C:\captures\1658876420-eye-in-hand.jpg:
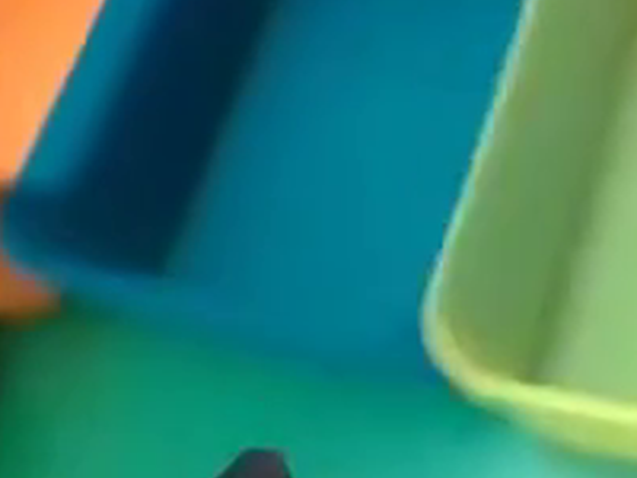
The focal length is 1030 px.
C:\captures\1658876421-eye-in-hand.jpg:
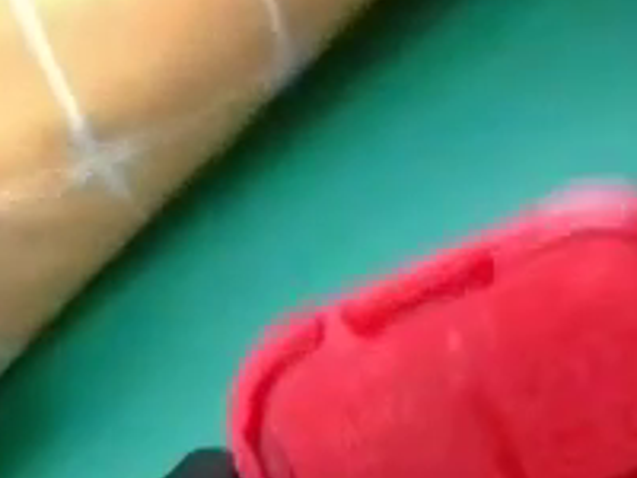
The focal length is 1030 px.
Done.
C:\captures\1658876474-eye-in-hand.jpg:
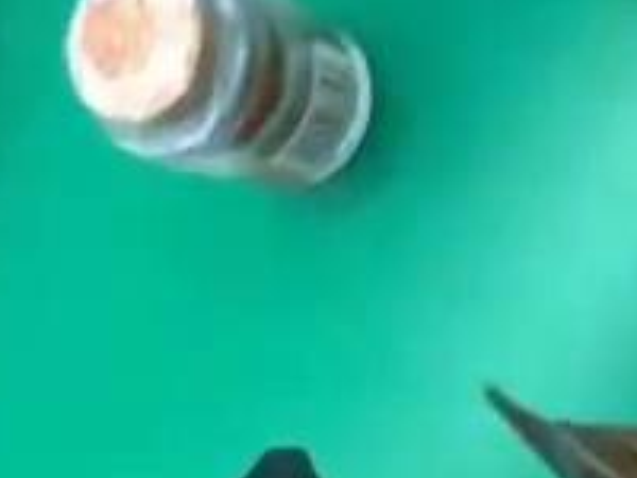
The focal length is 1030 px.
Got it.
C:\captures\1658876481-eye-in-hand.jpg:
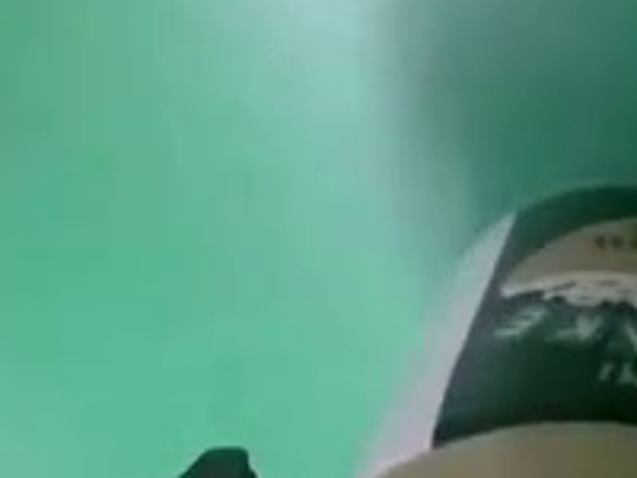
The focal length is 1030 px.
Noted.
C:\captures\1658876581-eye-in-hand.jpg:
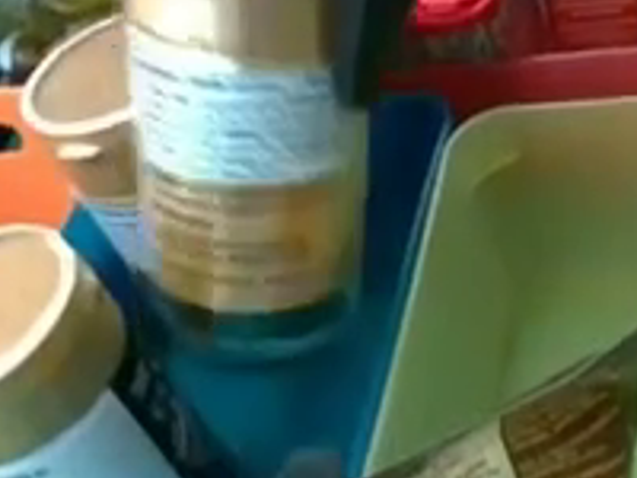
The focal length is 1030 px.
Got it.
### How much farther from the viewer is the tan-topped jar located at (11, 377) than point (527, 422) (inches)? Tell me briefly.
About 1.5 inches further away.

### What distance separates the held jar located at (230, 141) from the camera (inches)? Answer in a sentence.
The depth is 10.0 inches.

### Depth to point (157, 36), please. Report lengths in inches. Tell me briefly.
Estimated at 9.7 inches.

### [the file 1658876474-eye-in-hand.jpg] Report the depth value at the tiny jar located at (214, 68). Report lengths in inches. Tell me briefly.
8.4 inches from the camera.

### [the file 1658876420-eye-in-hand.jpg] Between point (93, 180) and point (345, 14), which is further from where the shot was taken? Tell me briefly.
Probably point (345, 14).

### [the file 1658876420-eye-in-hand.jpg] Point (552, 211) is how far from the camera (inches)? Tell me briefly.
Maybe 12.0 inches.

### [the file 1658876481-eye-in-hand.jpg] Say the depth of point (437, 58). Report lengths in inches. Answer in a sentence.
That's 6.9 inches.

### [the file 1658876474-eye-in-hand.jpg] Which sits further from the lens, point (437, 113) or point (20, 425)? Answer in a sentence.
Point (20, 425) is further away.

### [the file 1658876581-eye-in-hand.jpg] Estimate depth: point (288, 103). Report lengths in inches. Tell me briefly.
Looks like 9.8 inches.

